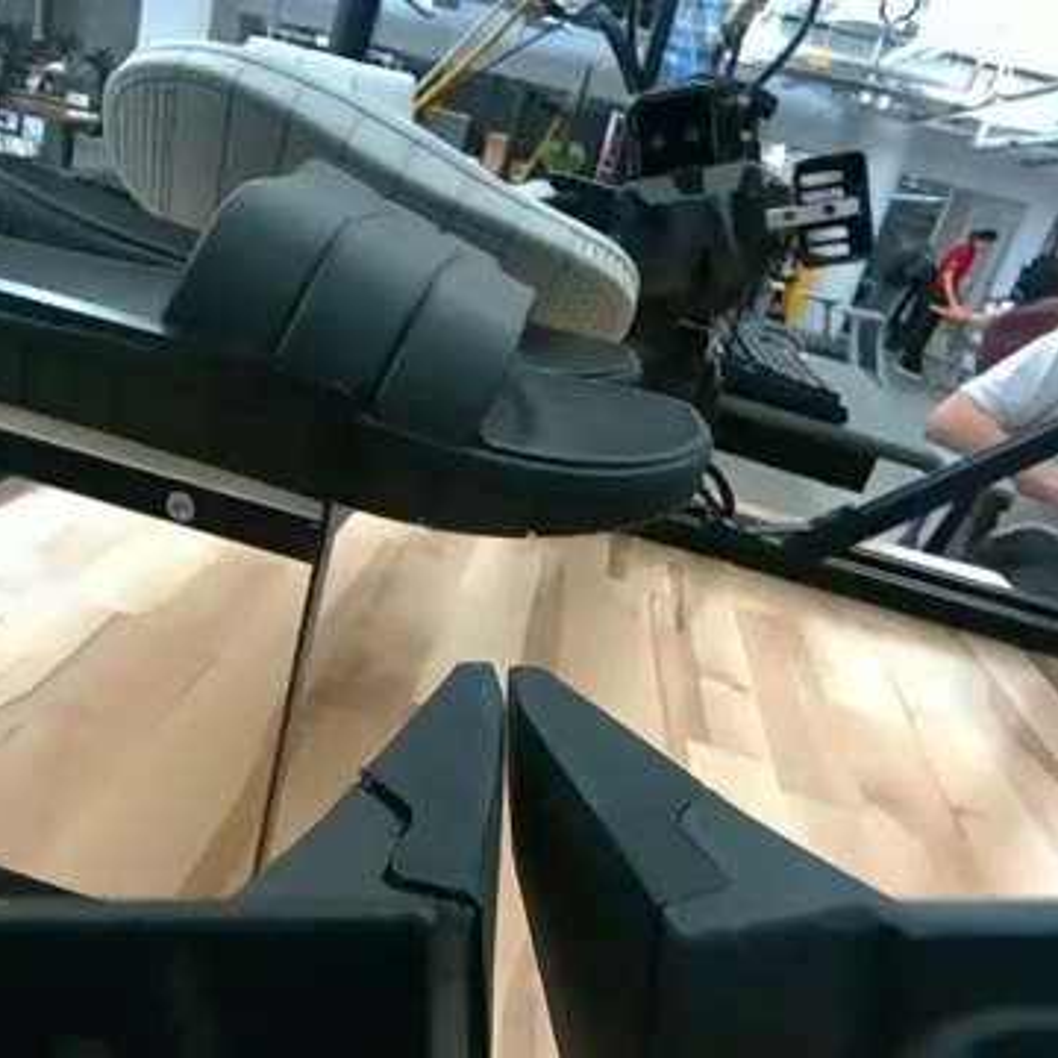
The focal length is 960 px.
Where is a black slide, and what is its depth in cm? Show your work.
Pixel: (312, 362)
Edge pixels: (198, 460), (283, 179)
Size in pixels = √((283 - 198)² + (460 - 179)²) = 294 px
Actual size ≈ 6.9 cm
Distance from the camera = focal length · actual size / size in pixels = 960 · 6.9 / 294 = 22.5 cm
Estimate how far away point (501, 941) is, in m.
0.299
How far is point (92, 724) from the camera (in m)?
0.345
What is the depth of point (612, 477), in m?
0.233
